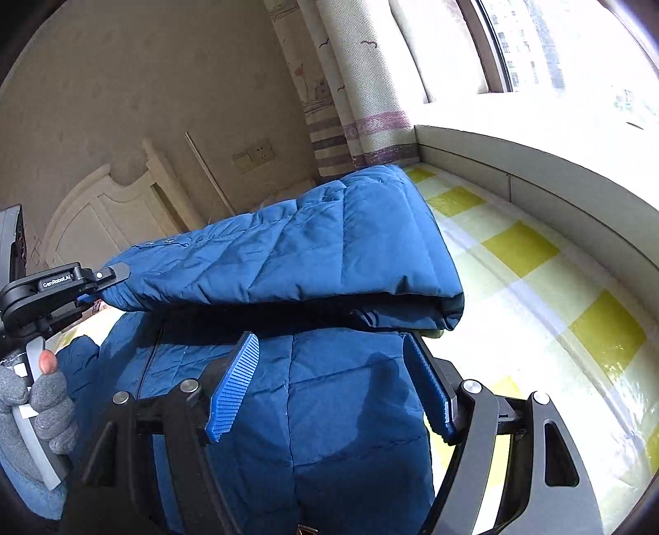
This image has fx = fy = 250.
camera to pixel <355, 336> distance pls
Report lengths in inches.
5.8
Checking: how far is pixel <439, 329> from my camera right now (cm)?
14.6
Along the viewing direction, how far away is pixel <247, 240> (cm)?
19.3
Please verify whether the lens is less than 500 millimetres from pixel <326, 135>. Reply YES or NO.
NO
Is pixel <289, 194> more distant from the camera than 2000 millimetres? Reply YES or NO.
NO
